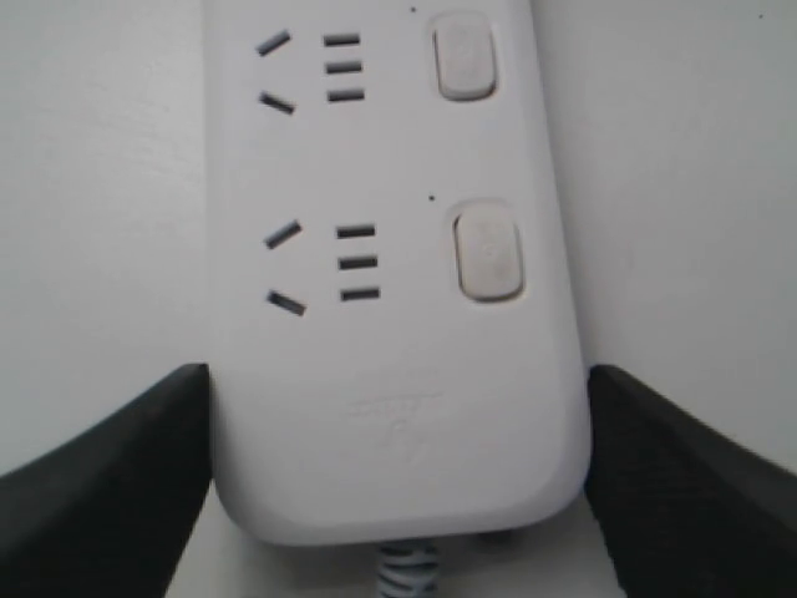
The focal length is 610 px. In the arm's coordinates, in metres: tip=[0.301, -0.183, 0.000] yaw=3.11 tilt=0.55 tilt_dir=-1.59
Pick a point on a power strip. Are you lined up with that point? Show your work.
Power strip: pixel (392, 312)
Spot straight below the gripper: (404, 434)
Error right in the image ≈ -0.003 m
Error up in the image ≈ 0.023 m
Image right, in the arm's axes = (cos(yaw), sin(yaw)) = (cos(3.11), sin(3.11)) = (-1.000, 0.032)
Image up, in the arm's axes = (-sin(yaw), cos(yaw)) = (-0.032, -1.000)
Move = error right · image right + error up · image up = -0.003 · (-1.000, 0.032) + 0.023 · (-0.032, -1.000) = (0.002, -0.023) m
Target = tip + move = (0.301, -0.183) + (0.002, -0.023) = (0.303, -0.206) m
Length of the move = √(0.002² + (-0.023)²) = 0.023 m
Lined up (within 0.02 m)? 0.023 ≥ 0.02, so no
